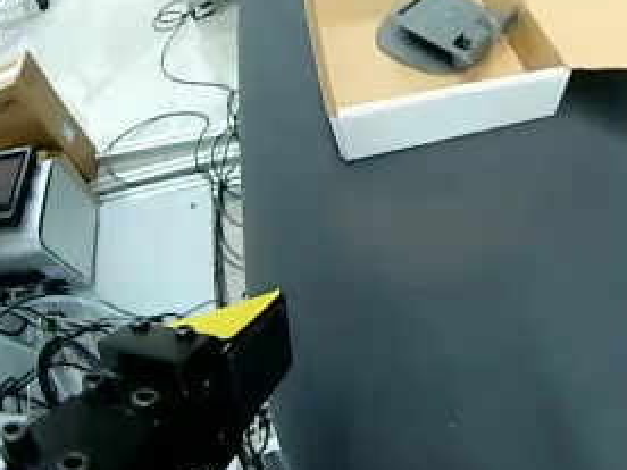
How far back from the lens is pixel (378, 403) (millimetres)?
About 219mm from the camera.
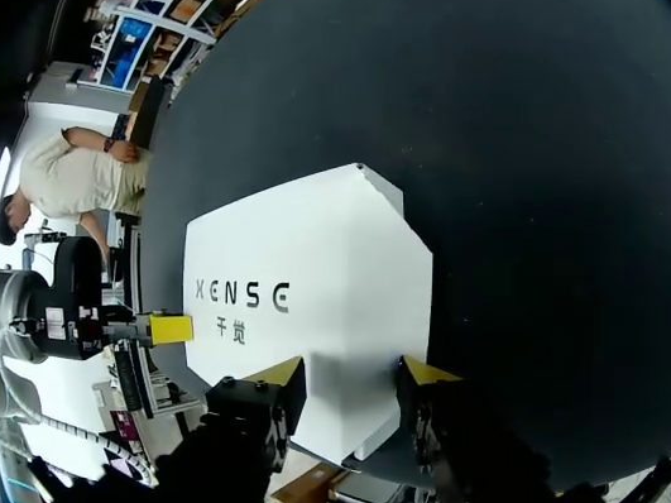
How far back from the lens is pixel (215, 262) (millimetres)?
About 186mm from the camera.
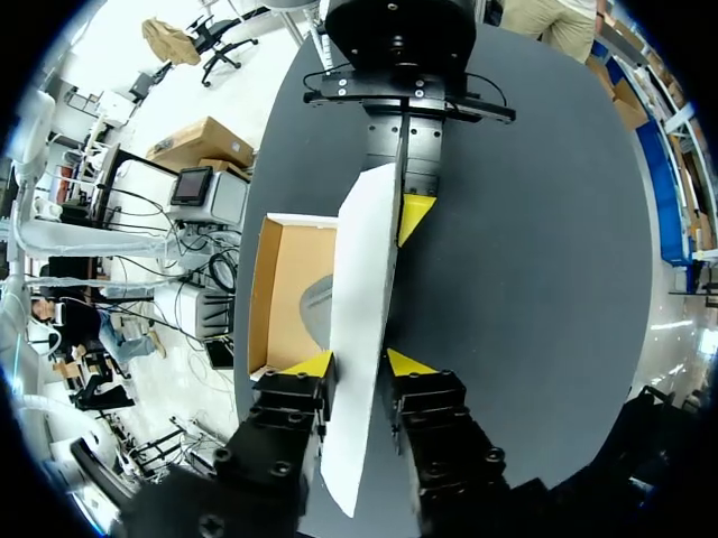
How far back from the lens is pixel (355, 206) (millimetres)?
About 123mm from the camera.
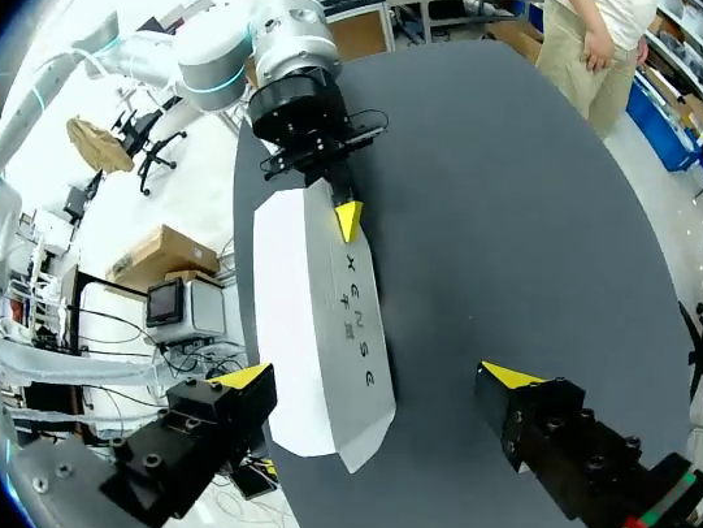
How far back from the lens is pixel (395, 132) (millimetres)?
About 418mm from the camera.
